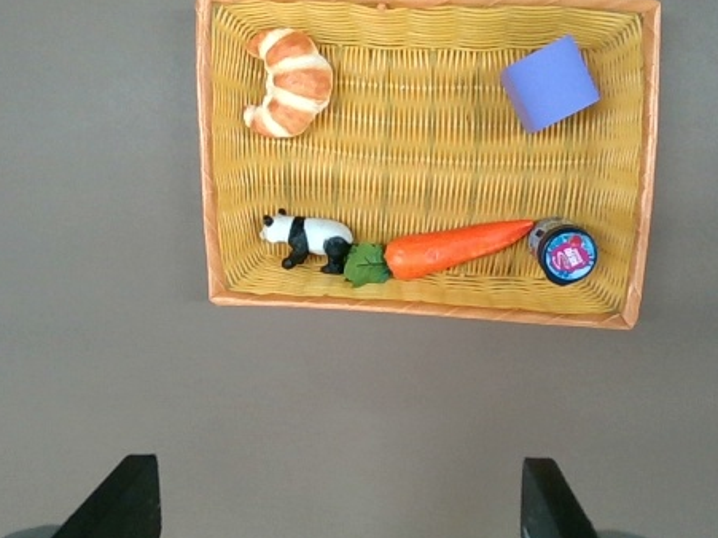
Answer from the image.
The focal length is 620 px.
**Question:** please estimate depth for the spot at pixel (481,172)
(Unit: cm)
**Answer:** Around 59.6 cm.

**Question:** From this vantage point, how far off is the spot at pixel (7,282)? (Unit: cm)
**Answer:** Around 67.7 cm.

**Question:** From where this photo was taken, how far away is the spot at pixel (505,81)? (Unit: cm)
**Answer:** Around 54.1 cm.

**Question:** Tell me how far into the scene the spot at pixel (319,247) sits, measured from the camera. (Unit: cm)
**Answer:** Around 60.0 cm.

**Question:** how far away is the spot at pixel (132,32) from the camera in this shot
(Unit: cm)
**Answer:** Around 61.2 cm.

**Question:** Find the distance between the spot at pixel (481,172) and the spot at pixel (7,282). (Unit: cm)
**Answer:** Around 51.8 cm.

**Question:** Range to the spot at pixel (382,86)? (Unit: cm)
**Answer:** Around 59.4 cm.

